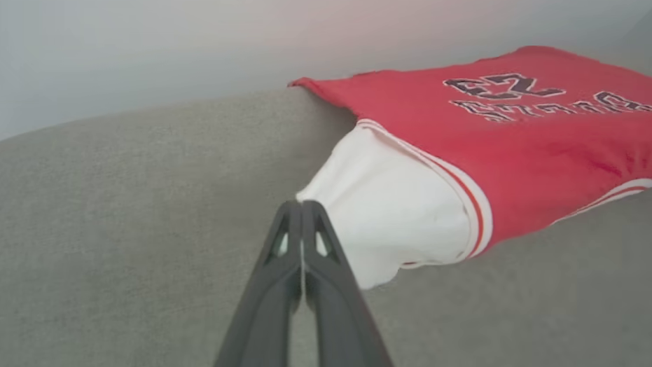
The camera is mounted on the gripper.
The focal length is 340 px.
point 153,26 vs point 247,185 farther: point 153,26
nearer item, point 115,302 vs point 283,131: point 115,302
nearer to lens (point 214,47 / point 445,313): point 445,313
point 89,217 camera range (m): 0.271
